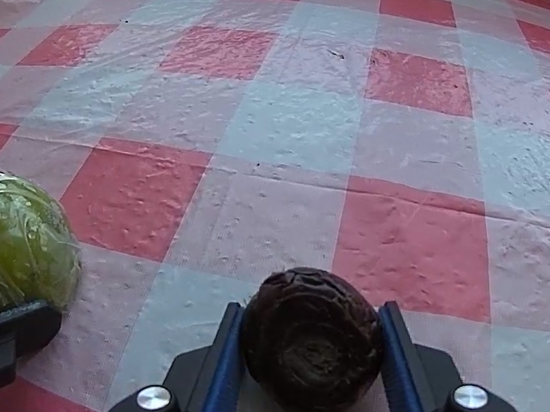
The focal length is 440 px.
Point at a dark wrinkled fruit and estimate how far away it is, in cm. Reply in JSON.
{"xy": [312, 342], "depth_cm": 10.4}
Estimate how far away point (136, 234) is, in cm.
15.0
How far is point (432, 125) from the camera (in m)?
0.20
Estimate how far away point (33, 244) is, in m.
0.12
